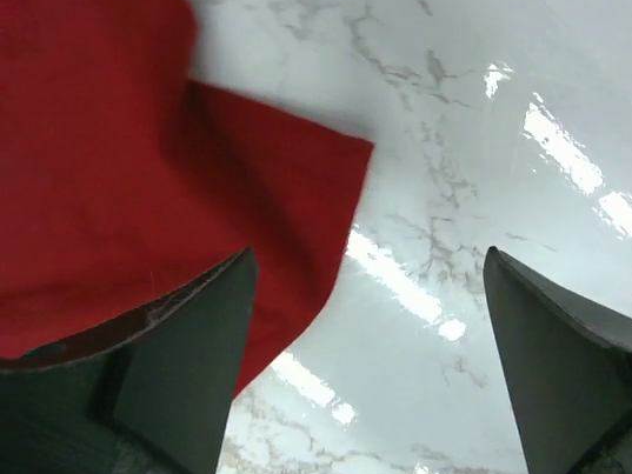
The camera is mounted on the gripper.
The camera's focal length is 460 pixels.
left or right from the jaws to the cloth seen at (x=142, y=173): left
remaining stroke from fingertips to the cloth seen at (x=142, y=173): 5 centimetres
